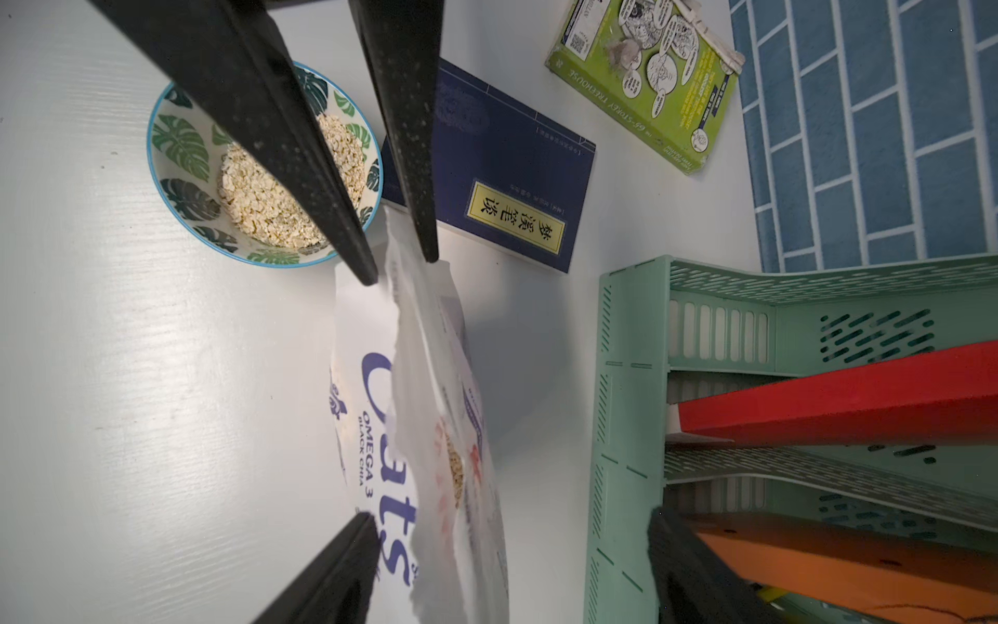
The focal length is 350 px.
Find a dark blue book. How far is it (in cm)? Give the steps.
Position in the image: (511, 163)
Edge pixels: (475, 235), (528, 106)
Size in the image = sqrt((528 - 475)^2 + (235 - 106)^2) = 139 px
Actual size ≈ 13.4 cm
Depth = focal length * actual size / size in the image = 350 * 13.4 / 139 = 33.7 cm
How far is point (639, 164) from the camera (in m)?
0.391
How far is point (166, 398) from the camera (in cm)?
24.0
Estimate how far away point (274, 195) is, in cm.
23.6
